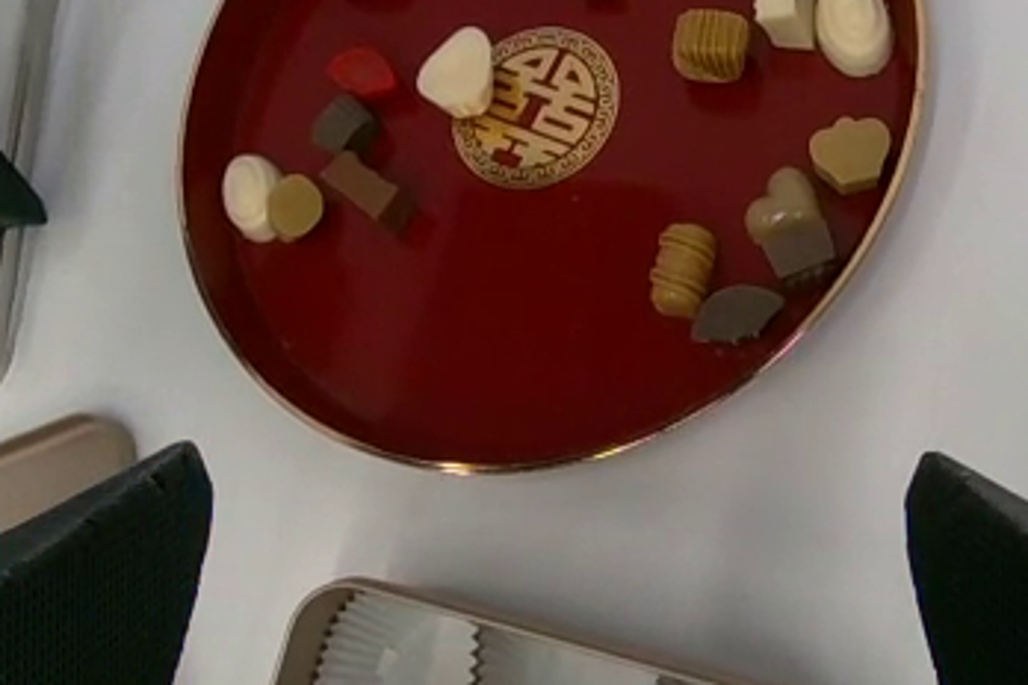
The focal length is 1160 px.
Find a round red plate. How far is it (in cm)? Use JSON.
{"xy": [512, 385], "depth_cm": 42.4}
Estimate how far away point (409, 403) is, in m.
0.435
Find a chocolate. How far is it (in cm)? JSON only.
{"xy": [704, 45], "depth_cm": 41.7}
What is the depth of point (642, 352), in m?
0.412
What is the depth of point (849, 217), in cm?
39.9
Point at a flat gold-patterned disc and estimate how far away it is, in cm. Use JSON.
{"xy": [536, 104], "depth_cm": 45.7}
